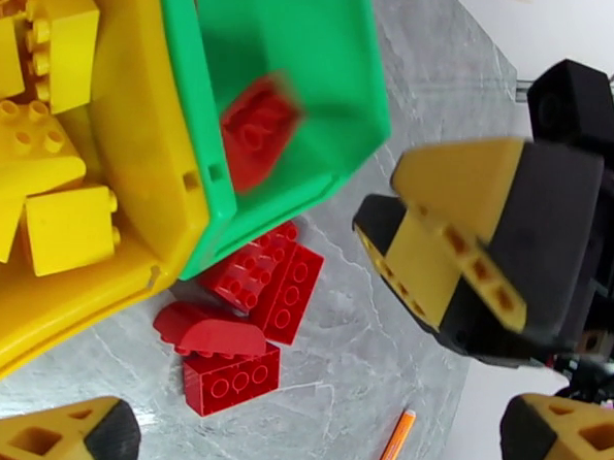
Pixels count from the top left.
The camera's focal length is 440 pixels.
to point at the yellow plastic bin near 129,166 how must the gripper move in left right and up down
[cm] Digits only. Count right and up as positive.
-8.1, +2.5

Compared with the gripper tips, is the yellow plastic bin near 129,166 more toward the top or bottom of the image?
top

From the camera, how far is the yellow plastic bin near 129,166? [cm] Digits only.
16.5

